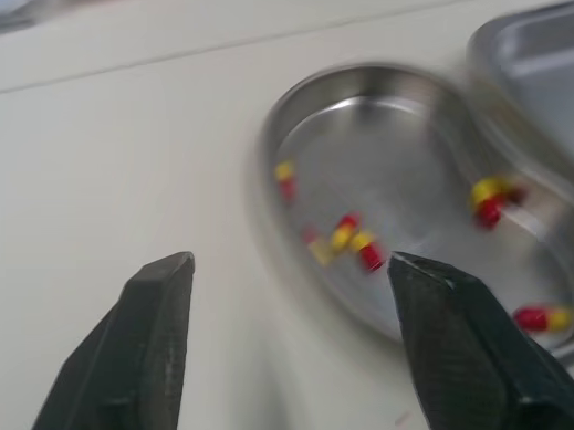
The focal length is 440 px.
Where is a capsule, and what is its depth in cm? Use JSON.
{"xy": [365, 245], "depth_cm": 19.2}
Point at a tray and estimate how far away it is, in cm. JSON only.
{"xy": [384, 144], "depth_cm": 22.6}
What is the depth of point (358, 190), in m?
0.21
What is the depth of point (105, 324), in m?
0.07
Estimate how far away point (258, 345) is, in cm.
16.4
